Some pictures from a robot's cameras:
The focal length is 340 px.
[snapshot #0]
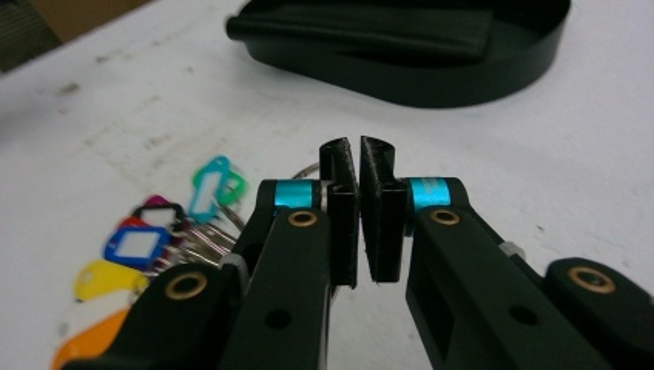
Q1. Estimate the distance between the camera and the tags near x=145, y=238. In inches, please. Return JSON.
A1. {"value_in": 7}

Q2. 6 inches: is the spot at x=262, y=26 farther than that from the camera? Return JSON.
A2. {"value": true}

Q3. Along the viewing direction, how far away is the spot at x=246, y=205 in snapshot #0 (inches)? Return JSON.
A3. {"value_in": 8}

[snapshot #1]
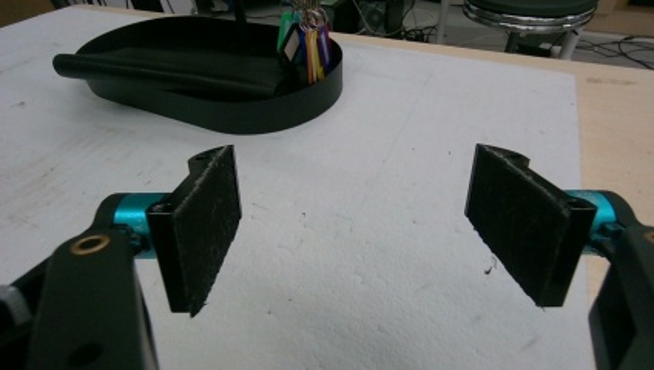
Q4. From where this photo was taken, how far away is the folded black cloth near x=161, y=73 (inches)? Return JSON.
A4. {"value_in": 10}

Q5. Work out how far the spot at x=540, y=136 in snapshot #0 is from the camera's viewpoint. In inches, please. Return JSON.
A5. {"value_in": 7}

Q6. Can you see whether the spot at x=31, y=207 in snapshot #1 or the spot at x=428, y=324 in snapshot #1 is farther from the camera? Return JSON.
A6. {"value": "spot at x=31, y=207 in snapshot #1"}

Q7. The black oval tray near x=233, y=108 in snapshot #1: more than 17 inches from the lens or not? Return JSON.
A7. {"value": false}

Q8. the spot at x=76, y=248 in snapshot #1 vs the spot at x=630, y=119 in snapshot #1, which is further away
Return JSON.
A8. {"value": "spot at x=630, y=119 in snapshot #1"}

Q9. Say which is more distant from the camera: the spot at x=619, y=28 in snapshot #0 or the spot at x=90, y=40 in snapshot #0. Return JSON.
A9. {"value": "spot at x=90, y=40 in snapshot #0"}

